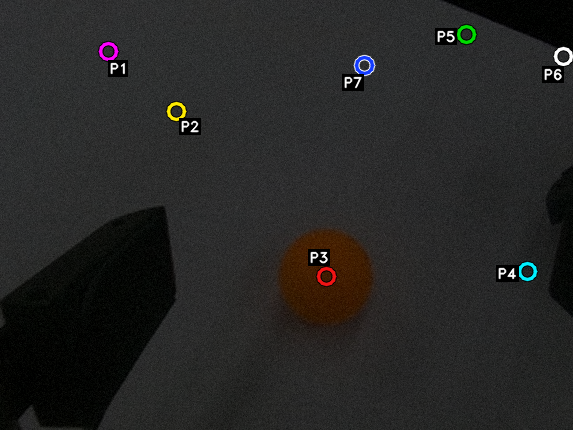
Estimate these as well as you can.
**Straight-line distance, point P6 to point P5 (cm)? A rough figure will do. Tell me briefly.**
From point P6 to point P5 it is 9 cm.

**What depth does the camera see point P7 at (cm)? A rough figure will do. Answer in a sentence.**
The range from the camera to point P7 is 27 cm.

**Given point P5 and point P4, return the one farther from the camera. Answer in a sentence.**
Comparing point P5 with point P4, the object at greater depth is point P5.

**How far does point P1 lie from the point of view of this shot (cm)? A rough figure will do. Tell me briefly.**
From the lens, point P1 is about 26 cm away.

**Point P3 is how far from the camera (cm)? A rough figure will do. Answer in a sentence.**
The camera sees point P3 at a depth of 15 cm.

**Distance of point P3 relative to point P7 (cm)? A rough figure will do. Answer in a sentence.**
As the crow flies, point P7 to point P3 is 19 cm.

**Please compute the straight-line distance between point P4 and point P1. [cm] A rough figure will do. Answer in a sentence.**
The vector from point P4 to point P1 has a length of 28 cm.

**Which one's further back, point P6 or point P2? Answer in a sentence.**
Measured from the camera, the farther of point P6 and point P2 is point P6.

